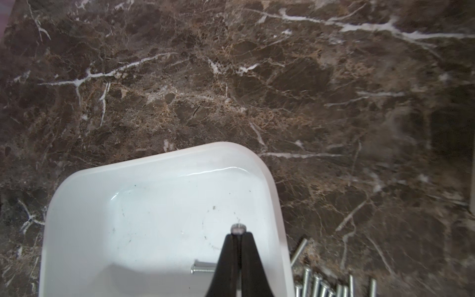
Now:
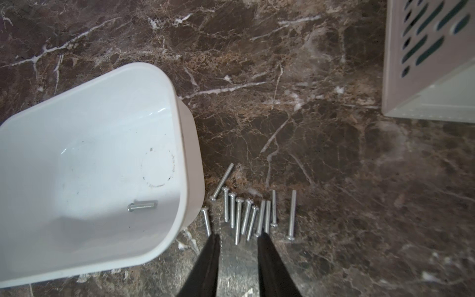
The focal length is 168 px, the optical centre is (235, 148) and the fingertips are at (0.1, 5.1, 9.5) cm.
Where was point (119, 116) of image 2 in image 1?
[181, 170]
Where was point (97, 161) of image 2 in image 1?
[152, 211]
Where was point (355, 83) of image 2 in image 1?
[442, 173]
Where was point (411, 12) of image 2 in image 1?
out of view
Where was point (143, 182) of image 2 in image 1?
[204, 241]
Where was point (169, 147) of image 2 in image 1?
[235, 209]
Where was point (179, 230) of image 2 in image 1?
out of view
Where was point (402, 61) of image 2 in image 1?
out of view
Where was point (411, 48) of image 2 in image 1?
out of view
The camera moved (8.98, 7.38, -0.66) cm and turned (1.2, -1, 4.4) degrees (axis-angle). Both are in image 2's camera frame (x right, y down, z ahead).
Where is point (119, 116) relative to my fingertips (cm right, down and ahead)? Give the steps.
In image 1: (181, 170)
Lens distortion: small
Without the rotation = (181, 170) rotated by (-1.2, 1, -4.4) degrees = (186, 177)
Disparity in x = 186 − 119 = 67 px
Pixels from centre = 186 − 235 = -49 px
Depth = (focal length × move right − pixels from centre × move ahead) / disparity = (168 × 8.98 − (-49) × (-0.66)) / 67 = (1508.64 − 32.34) / 67 = 1476.3 / 67 = 22.0 cm
Right of the camera ≈ -15.2 cm
Down from the camera ≈ -4.0 cm
From the fingertips = (right, down, depth) − fingertips = (-15.2, -4.0, 22.0) − (0.1, 5.1, 9.5) = (-15.3, -9.1, 12.5) cm
If I closed now, would that point be between the fingertips? no
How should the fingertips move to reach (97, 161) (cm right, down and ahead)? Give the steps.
In image 1: (152, 211)
Lens distortion: small
Without the rotation = (152, 211) rotated by (-1.2, 1, -4.4) degrees = (160, 221)
Disparity in x = 160 − 97 = 63 px
Pixels from centre = 160 − 235 = -75 px
Depth = (focal length × move right − pixels from centre × move ahead) / disparity = (168 × 8.98 − (-75) × (-0.66)) / 63 = (1508.64 − 49.5) / 63 = 1459.14 / 63 = 23.2 cm
Right of the camera ≈ -19.2 cm
Down from the camera ≈ 1.7 cm
From the fingertips = (right, down, depth) − fingertips = (-19.2, 1.7, 23.2) − (0.1, 5.1, 9.5) = (-19.3, -3.4, 13.7) cm
If I closed now, would that point be between the fingertips? no
